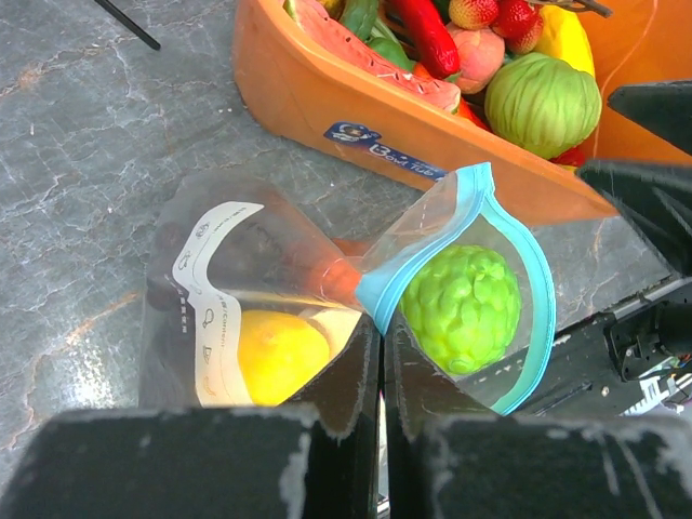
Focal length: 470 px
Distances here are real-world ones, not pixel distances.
**Question:** Distance of the point at column 620, row 188 relative to the point at column 45, row 95?
**Answer:** ~14.9 inches

**Question:** Estimate the depth separation of the point at column 133, row 359 relative to the point at column 620, row 188.
**Answer:** ~5.2 inches

**Question:** depth of the point at column 45, row 95
**Answer:** ~13.7 inches

**Question:** Estimate how far from the lens the point at column 580, row 201 is.
**Answer:** ~13.1 inches

**Question:** From the camera, how far is the point at column 602, row 54?
**Answer:** ~18.4 inches

**Question:** Can you tell how far the point at column 652, row 387 is from the camera?
**Answer:** ~21.1 inches

**Question:** Quick one: depth of the point at column 146, row 193?
**Answer:** ~14.4 inches

